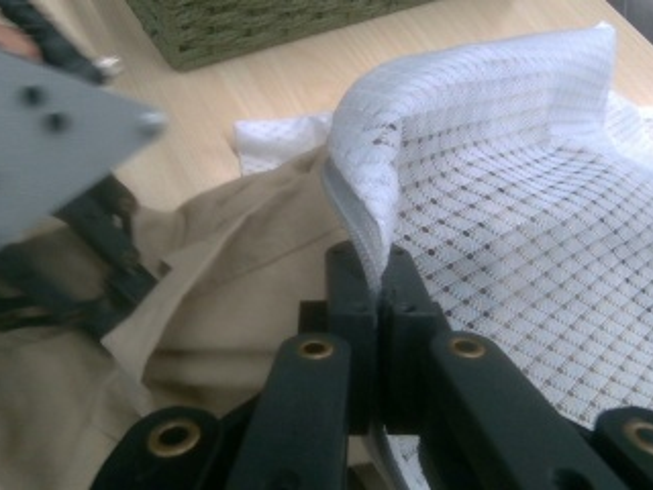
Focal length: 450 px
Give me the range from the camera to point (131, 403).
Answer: 19.8 cm
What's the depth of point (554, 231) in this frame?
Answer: 21.5 cm
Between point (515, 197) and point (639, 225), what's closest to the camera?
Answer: point (515, 197)
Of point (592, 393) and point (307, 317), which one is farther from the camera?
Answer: point (592, 393)
